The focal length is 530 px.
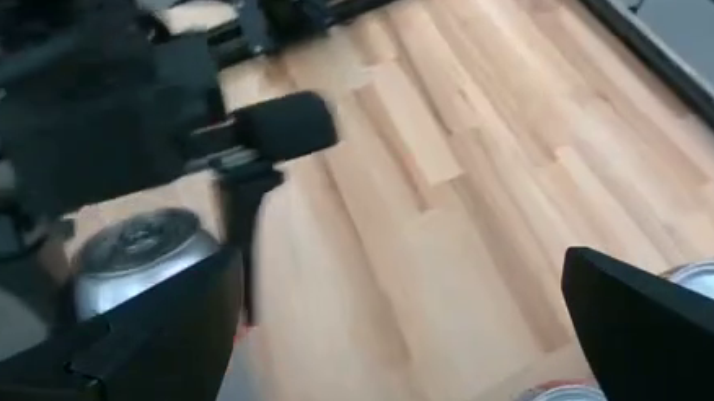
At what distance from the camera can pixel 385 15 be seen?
73.8 centimetres

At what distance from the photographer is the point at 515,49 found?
0.663 meters

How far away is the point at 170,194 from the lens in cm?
64.0

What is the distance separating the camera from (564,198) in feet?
1.794

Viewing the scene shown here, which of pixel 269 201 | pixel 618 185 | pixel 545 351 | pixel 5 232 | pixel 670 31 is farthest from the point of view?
pixel 670 31

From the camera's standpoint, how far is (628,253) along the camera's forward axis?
1.656 feet

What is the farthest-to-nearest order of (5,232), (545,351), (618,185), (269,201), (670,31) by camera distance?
1. (670,31)
2. (269,201)
3. (618,185)
4. (545,351)
5. (5,232)

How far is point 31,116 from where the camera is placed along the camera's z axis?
19.9 centimetres

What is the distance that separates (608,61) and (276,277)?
0.467 m

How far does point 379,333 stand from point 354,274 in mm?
66

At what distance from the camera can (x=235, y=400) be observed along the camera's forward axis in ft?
1.646

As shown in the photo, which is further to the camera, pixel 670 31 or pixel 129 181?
pixel 670 31

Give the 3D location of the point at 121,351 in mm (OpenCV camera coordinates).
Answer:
(-29, 18, 66)

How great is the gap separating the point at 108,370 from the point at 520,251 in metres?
0.502

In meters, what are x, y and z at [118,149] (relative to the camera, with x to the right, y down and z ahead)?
(-0.096, -0.021, 0.213)

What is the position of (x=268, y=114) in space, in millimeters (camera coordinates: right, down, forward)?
(-40, -39, 236)

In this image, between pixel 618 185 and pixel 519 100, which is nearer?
pixel 618 185

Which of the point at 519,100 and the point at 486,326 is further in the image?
the point at 519,100

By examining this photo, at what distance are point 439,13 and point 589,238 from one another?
0.376m

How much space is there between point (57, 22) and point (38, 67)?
0.062 feet

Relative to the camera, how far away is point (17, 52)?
0.629 ft

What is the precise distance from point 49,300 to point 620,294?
0.225 metres

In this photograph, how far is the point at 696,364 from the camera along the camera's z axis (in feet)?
0.233
